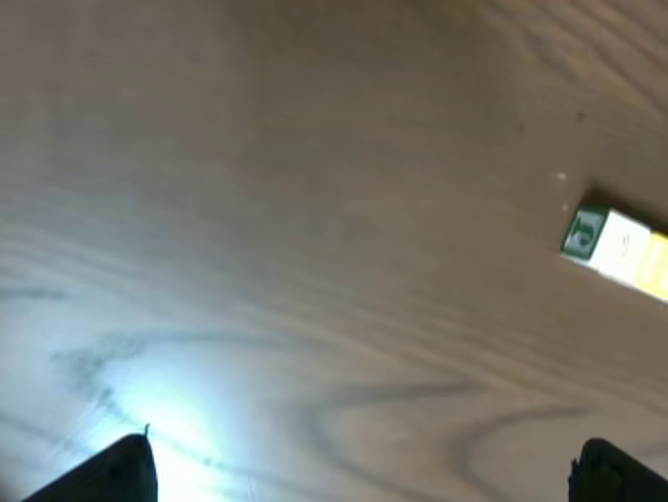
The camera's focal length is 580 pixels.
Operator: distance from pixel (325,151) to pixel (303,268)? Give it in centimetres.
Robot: 5.9 centimetres
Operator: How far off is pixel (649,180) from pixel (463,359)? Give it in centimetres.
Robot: 15.5 centimetres
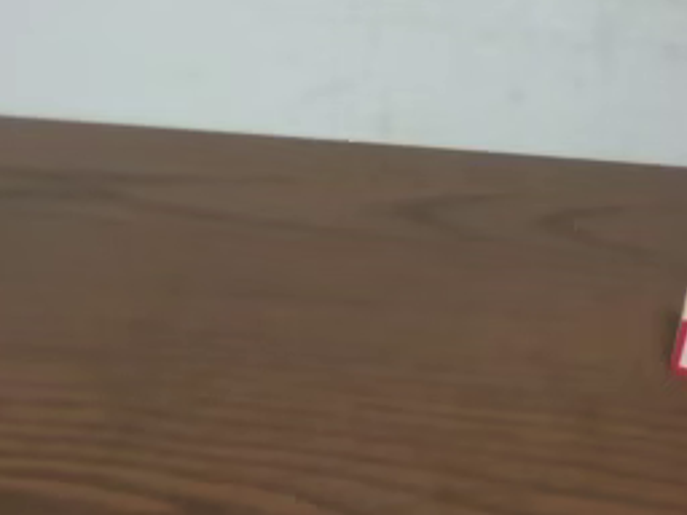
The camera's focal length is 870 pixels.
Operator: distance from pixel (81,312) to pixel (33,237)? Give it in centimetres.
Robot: 8.4 centimetres
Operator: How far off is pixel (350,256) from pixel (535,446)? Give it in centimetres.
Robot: 17.1 centimetres
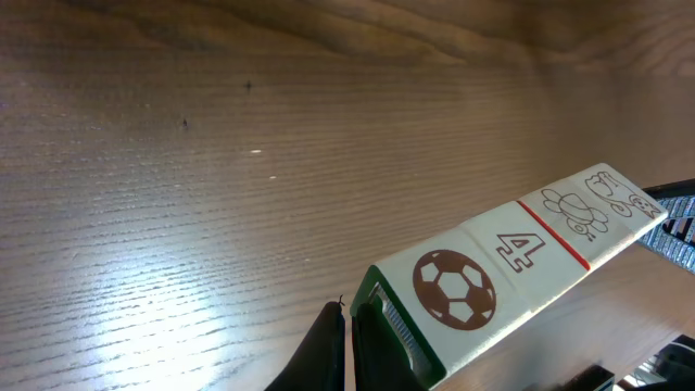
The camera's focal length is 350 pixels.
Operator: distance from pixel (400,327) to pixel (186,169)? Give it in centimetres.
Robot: 14.6 centimetres
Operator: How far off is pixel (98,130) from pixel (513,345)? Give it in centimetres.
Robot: 40.2 centimetres
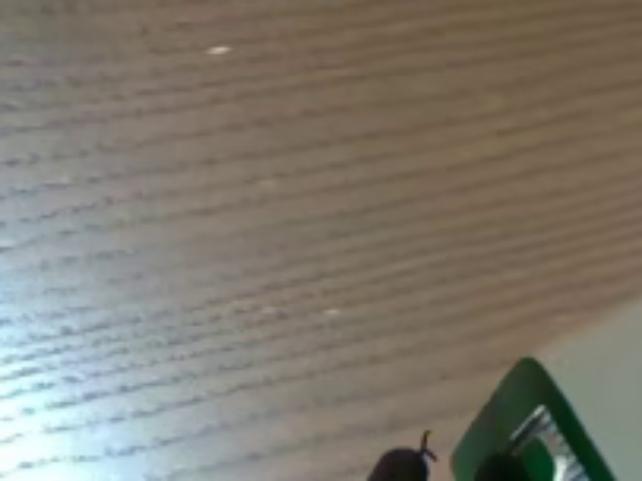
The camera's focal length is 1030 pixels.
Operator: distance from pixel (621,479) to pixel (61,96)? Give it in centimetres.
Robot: 12.0 centimetres
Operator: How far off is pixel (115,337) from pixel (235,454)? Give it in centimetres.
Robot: 3.7 centimetres
